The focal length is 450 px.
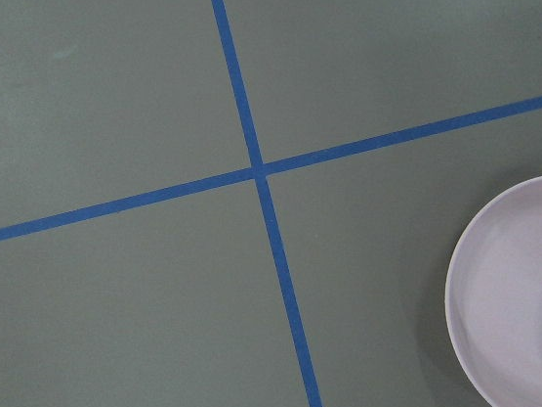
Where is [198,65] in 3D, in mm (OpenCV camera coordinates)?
(-63, -121, 395)

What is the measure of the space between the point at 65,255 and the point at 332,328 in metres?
0.232

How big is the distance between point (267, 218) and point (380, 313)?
0.121 m

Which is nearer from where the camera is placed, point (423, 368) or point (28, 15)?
point (423, 368)

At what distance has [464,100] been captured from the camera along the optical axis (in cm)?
38.4

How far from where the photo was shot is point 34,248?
0.387 meters

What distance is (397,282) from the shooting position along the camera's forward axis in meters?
0.374

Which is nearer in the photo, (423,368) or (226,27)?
(423,368)

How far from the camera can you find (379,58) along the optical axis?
1.278 ft

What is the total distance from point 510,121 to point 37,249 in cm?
41.5

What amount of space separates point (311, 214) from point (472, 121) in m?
0.158

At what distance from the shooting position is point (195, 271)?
38.1cm

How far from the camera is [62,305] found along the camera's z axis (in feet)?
1.255

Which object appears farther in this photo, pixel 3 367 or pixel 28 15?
pixel 28 15

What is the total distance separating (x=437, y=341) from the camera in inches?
14.54

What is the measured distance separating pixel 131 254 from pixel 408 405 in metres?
0.258

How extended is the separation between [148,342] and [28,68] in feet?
0.858

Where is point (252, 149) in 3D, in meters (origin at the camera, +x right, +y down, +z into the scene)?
(-0.016, -0.046, 0.388)

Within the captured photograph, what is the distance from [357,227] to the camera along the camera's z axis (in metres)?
0.379

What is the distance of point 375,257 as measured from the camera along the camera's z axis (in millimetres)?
376

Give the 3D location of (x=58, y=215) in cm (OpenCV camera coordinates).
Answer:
(-18.2, 1.0, 38.9)
